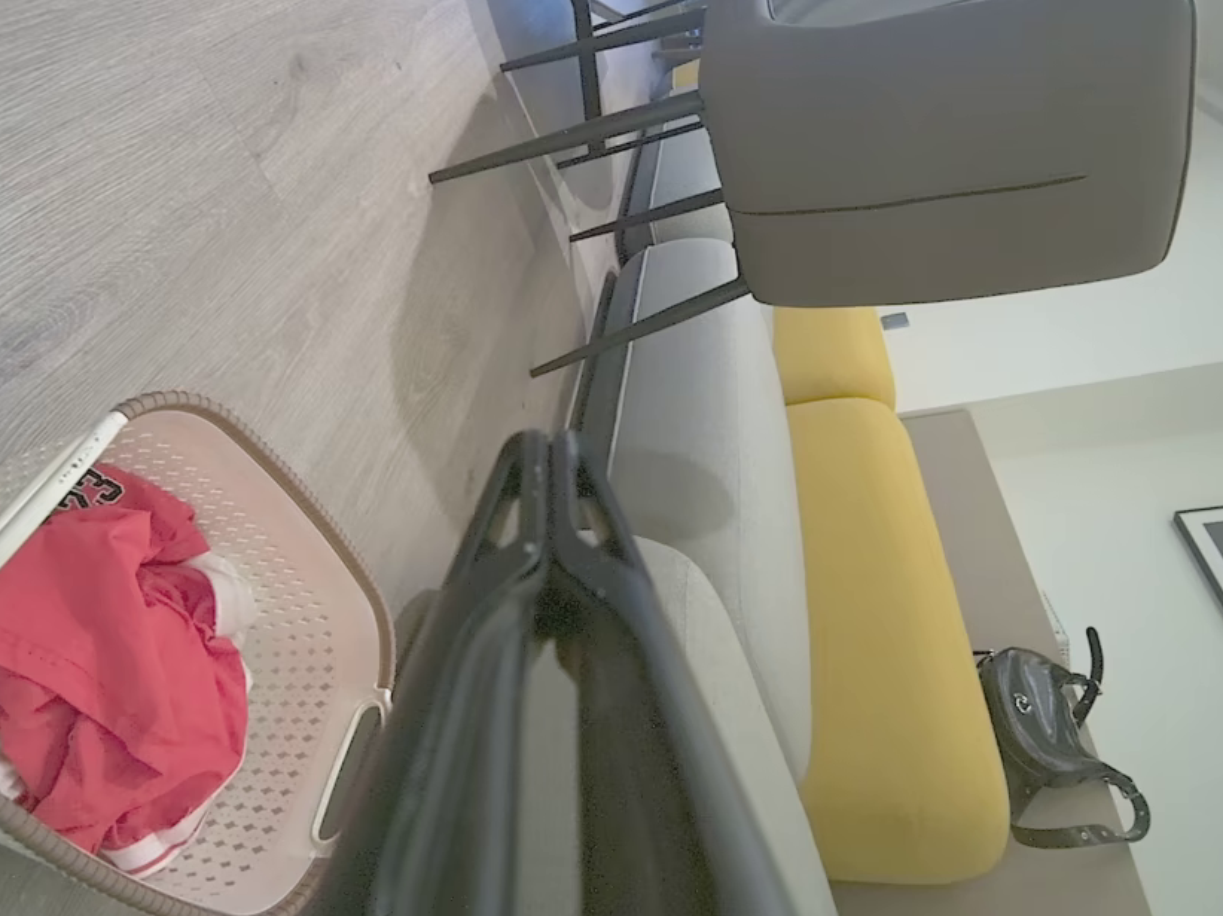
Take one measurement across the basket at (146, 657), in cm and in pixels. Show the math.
Actual size: about 24.4 cm
Opposite edges: (18, 850), (278, 461)
Apparent size = sqrt((278 - 18)^2 + (850 - 461)^2) = 468 px
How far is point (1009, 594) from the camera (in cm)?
189.3
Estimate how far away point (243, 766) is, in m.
0.505
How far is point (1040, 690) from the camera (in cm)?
159.1
